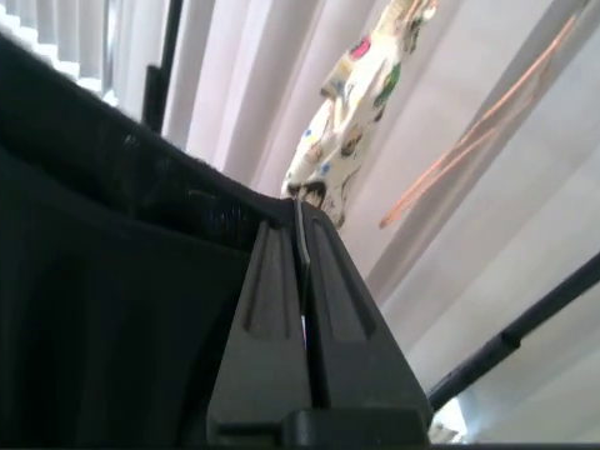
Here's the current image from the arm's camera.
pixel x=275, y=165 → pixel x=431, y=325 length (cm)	64.8
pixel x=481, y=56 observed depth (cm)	82.0
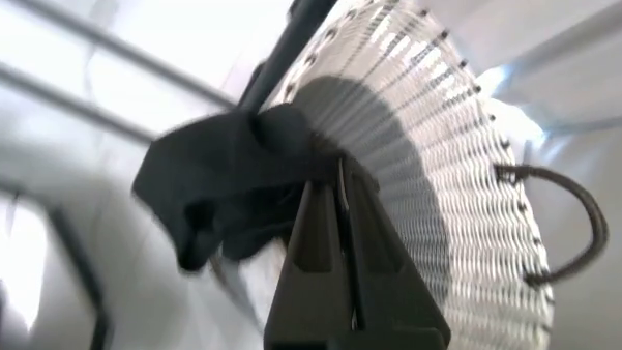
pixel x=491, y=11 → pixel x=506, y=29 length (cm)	6.1
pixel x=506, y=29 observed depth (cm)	75.3
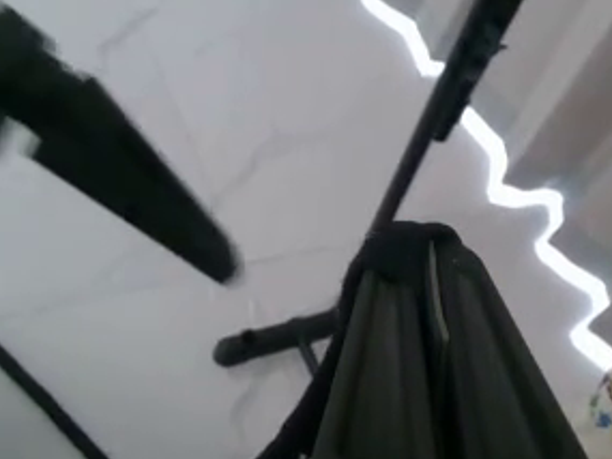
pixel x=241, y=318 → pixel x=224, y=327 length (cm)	3.2
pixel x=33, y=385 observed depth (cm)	100.9
